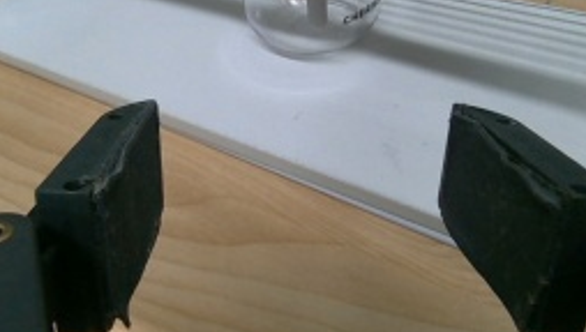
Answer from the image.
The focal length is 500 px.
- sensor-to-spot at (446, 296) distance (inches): 7.4
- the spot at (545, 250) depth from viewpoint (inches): 3.0
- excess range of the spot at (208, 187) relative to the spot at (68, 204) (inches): 6.3
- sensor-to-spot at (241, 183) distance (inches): 9.0
